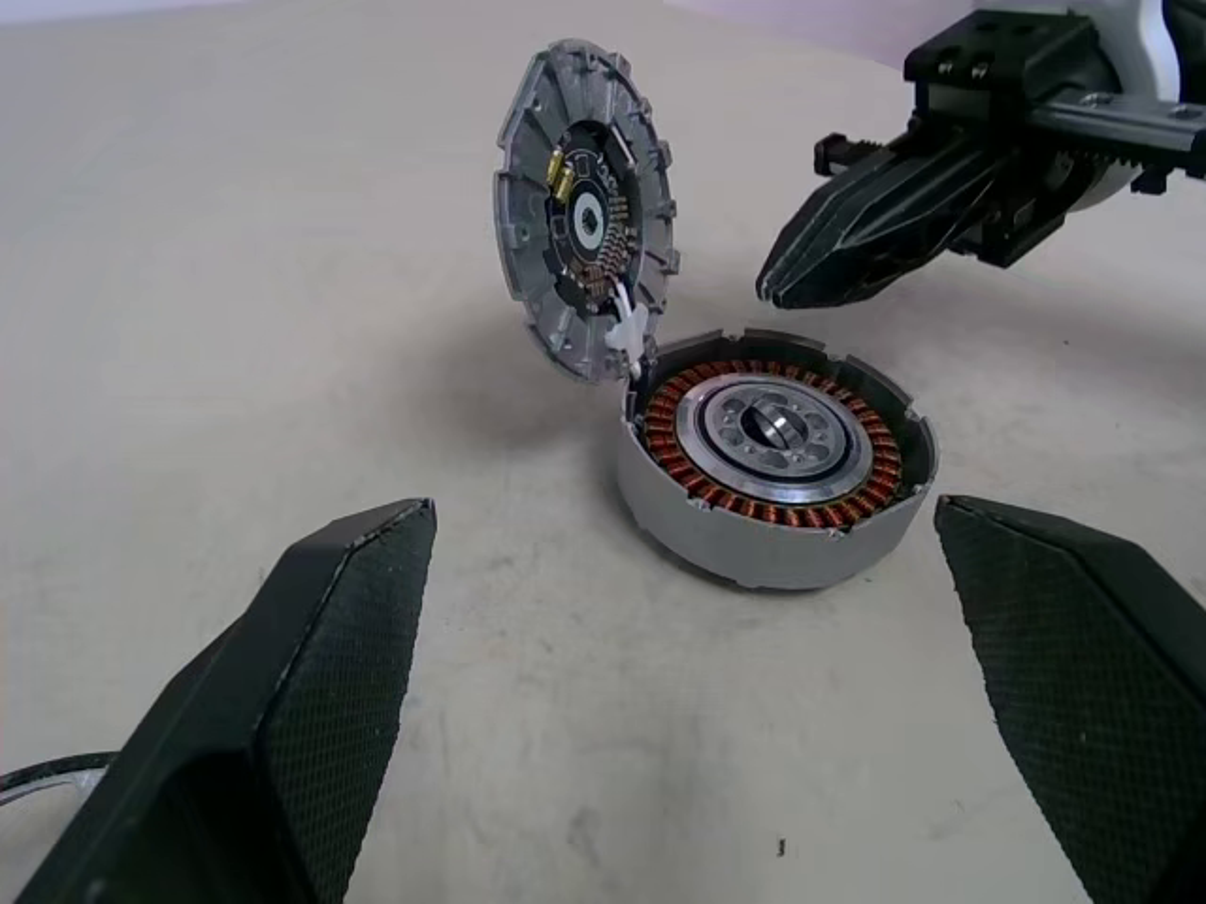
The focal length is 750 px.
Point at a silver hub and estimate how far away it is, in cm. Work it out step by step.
Location: (764, 434)
Endpoints: (678, 407), (870, 471)
Span in the image = sqrt((870 - 678)^2 + (471 - 407)^2) = 202 px
True span: about 5.5 cm
Depth = focal length * true span / span in the image = 750 * 5.5 / 202 = 20.4 cm
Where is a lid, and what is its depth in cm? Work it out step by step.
Location: (585, 208)
Endpoints: (566, 40), (603, 379)
Span in the image = sqrt((603 - 566)^2 + (379 - 40)^2) = 341 px
True span: about 8.4 cm
Depth = focal length * true span / span in the image = 750 * 8.4 / 341 = 18.5 cm
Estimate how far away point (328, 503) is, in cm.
20.8
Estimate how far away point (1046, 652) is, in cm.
7.8
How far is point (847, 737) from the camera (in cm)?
17.3
